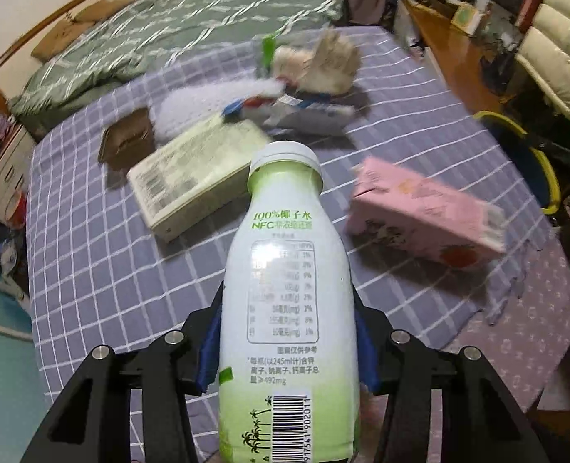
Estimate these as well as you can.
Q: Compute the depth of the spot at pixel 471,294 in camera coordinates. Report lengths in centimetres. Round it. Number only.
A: 17
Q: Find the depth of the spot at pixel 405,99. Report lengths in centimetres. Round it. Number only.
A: 27
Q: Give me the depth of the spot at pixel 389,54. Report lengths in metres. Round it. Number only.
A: 0.31
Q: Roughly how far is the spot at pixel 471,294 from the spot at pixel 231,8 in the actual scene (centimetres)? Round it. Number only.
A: 144
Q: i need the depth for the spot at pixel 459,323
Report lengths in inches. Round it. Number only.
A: 6
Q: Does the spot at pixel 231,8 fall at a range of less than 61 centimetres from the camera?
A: no
